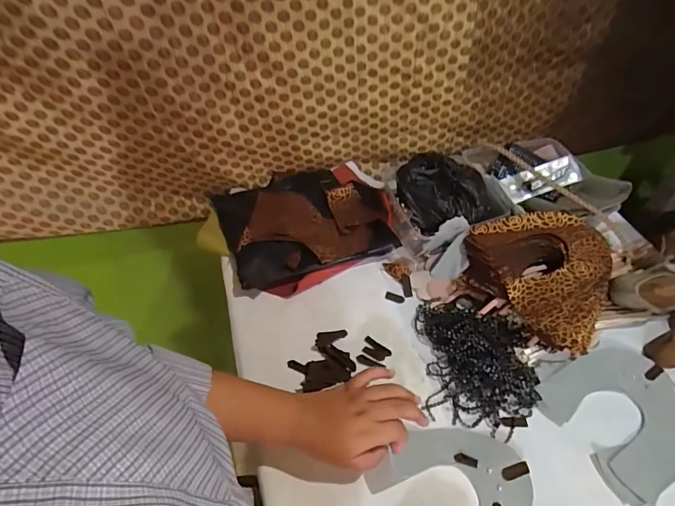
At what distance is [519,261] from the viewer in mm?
593

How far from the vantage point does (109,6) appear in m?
0.489

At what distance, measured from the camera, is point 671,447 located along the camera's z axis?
1.605ft

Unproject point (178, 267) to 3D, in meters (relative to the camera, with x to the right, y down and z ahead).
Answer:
(-0.345, 0.031, 0.917)

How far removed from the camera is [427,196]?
2.086 feet

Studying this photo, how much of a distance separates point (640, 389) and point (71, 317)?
62.3 centimetres

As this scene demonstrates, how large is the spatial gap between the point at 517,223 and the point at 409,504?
0.394 m

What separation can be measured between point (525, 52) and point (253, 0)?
0.423 m

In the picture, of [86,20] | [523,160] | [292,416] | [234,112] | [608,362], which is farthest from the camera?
[523,160]

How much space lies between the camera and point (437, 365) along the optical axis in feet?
1.782

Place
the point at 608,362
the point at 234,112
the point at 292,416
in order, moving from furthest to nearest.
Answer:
the point at 234,112, the point at 608,362, the point at 292,416

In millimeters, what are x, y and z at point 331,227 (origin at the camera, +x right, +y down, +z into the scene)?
(-10, -41, 670)

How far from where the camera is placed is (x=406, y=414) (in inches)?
16.44

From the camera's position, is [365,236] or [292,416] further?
[365,236]

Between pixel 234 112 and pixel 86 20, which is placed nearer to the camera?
pixel 86 20

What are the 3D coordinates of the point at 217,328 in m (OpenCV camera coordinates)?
(-0.291, 0.183, 1.030)

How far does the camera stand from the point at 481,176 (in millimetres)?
691

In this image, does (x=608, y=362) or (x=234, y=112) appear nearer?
(x=608, y=362)

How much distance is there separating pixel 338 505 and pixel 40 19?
0.637m

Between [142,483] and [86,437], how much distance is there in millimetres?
32

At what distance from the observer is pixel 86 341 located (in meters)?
0.234

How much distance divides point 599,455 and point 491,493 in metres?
0.145

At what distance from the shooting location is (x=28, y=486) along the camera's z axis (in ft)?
0.510
